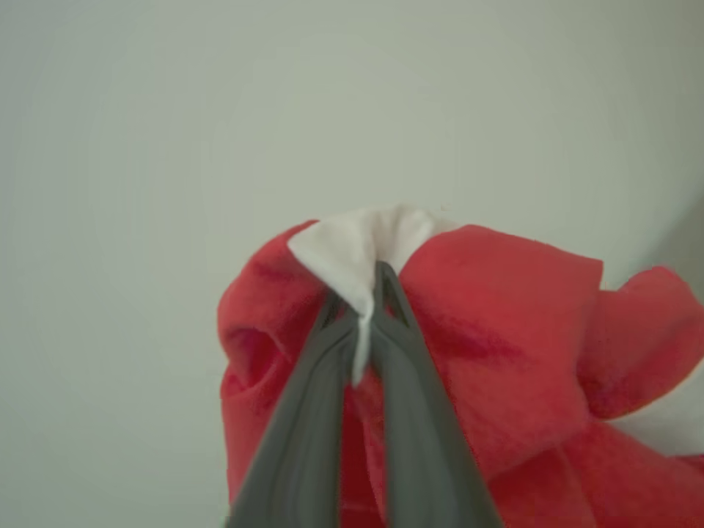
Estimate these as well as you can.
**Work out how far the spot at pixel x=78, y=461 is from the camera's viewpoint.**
35.3 cm.

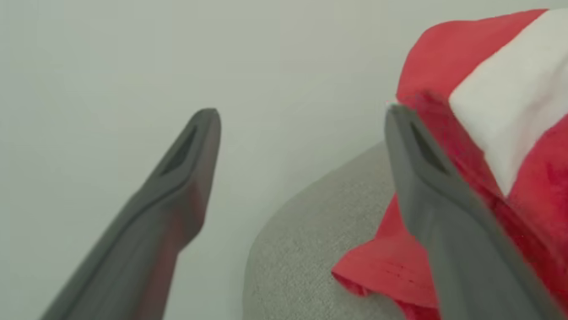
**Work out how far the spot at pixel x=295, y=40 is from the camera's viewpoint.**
39.2 cm.

